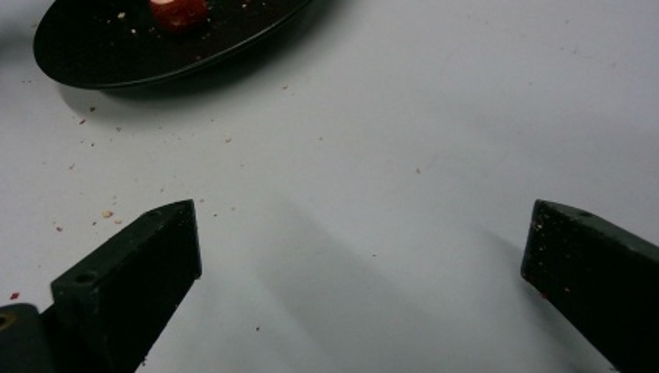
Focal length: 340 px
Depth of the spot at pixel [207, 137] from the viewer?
approximately 0.162 metres
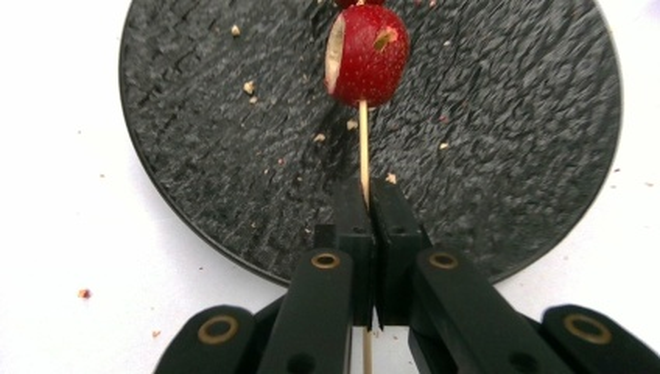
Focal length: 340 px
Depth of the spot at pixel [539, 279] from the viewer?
approximately 0.140 metres
